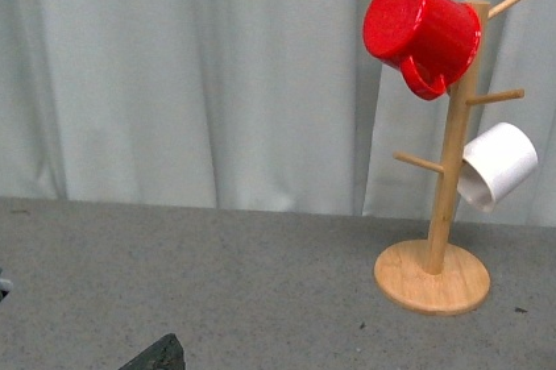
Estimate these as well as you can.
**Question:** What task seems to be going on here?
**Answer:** The robot seems to be hanging mugs on a wooden mug tree or taking them off it.

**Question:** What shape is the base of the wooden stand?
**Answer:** A flat, round disc

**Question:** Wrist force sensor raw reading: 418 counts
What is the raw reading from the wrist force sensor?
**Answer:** The wrist force sensor's raw reading is 418 counts.

**Question:** How far forward of the tool tip is the red mug seen at (419, 29), along the tool axis?
**Answer:** 13.4 in

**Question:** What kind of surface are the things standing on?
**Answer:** A speckled grey surface

**Question:** Vertically, in the gripper's view, how far is the red mug seen at (419, 29) from the jaws' center line?
**Answer:** Up: 0.8 in

**Question:** In the left-right direction, how far is the red mug seen at (419, 29) from the fingers?
**Answer:** Right: 1.7 in

